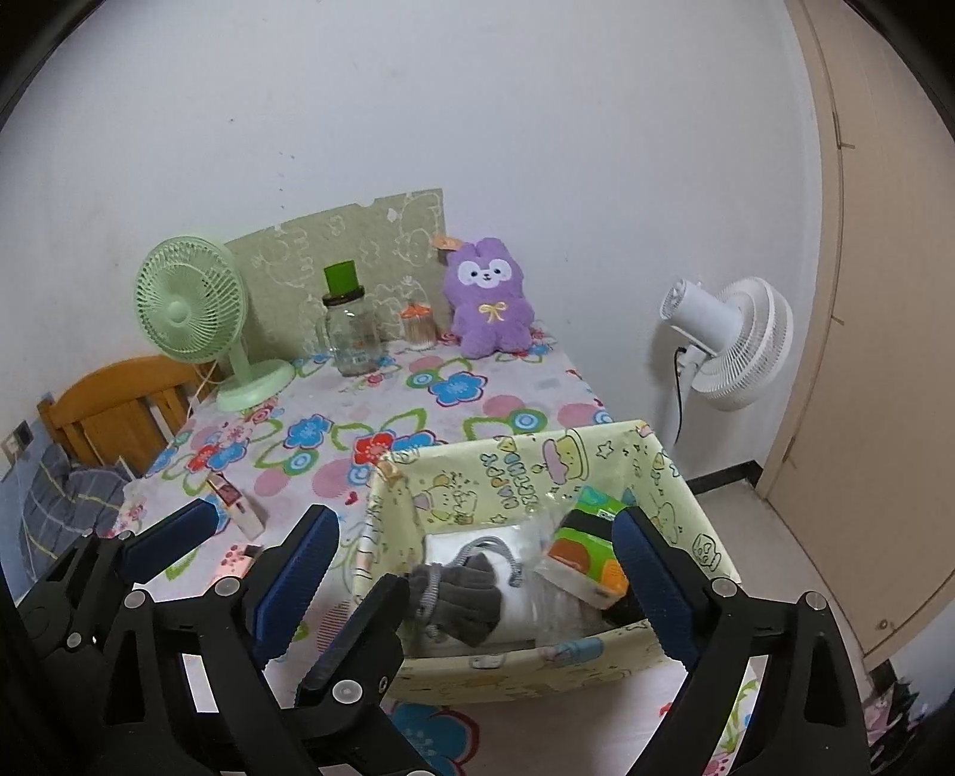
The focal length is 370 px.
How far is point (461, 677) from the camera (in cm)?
12.6
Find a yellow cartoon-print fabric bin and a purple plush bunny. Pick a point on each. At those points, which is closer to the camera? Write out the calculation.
Yellow cartoon-print fabric bin: at (462, 486), depth ≈ 25.8 cm
Purple plush bunny: at (482, 279), depth ≈ 57.5 cm
Compare the depths: 25.8 < 57.5
Closer: yellow cartoon-print fabric bin
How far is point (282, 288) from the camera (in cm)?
62.9
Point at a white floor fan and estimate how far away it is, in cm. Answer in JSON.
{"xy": [738, 332], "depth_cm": 55.5}
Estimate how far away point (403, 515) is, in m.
0.25
